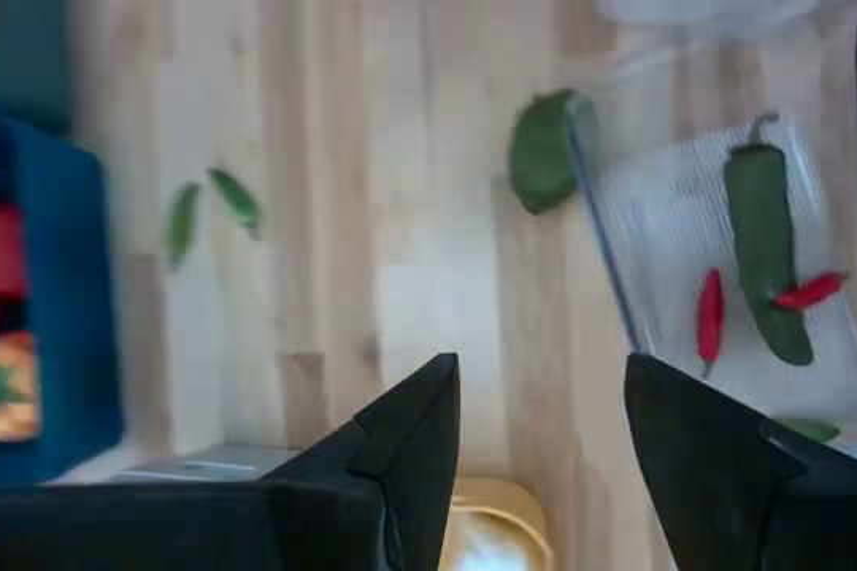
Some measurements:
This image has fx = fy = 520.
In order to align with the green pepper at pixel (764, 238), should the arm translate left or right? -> Right.
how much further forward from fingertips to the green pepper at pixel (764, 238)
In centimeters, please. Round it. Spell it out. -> Nineteen centimetres.
